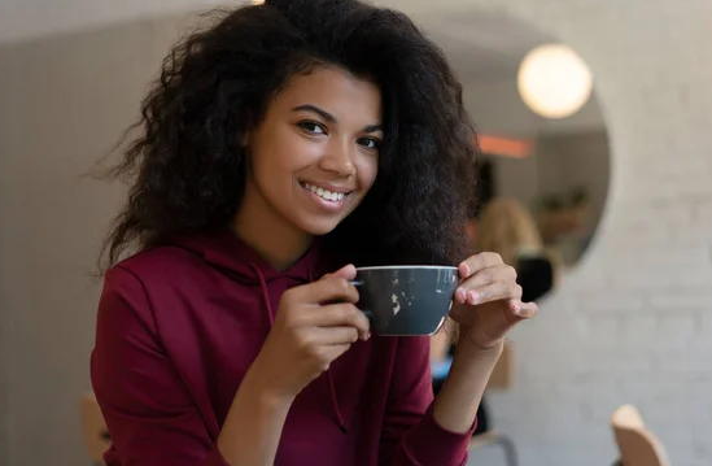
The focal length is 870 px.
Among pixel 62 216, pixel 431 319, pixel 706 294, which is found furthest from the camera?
pixel 62 216

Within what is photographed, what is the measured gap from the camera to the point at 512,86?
91.9 inches

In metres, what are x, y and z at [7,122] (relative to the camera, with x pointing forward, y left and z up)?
(2.86, 1.16, 0.37)

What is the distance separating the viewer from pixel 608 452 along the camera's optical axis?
2.22m

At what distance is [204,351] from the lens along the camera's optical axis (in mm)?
760

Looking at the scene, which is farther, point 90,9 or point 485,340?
point 90,9

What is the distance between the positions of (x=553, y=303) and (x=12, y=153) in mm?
1800

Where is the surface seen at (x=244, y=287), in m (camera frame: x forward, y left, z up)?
(0.79, 0.10, -0.05)

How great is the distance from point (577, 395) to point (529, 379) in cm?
13

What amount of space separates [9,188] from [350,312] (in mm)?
2488

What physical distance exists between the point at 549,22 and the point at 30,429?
203cm

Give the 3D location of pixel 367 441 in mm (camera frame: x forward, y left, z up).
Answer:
(821, -11, -198)

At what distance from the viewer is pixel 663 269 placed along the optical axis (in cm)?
216

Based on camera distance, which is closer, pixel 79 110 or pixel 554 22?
pixel 554 22

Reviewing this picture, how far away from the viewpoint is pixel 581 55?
2.24 m

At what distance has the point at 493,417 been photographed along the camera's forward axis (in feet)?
7.65

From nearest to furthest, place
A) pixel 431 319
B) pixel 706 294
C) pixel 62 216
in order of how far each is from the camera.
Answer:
pixel 431 319
pixel 706 294
pixel 62 216

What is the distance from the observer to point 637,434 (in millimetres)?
1224

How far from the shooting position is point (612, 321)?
221 cm

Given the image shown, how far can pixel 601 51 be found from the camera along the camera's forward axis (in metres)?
2.23

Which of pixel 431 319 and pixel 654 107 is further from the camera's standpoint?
pixel 654 107

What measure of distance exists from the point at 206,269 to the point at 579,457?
1716mm

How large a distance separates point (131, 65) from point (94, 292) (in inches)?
28.3
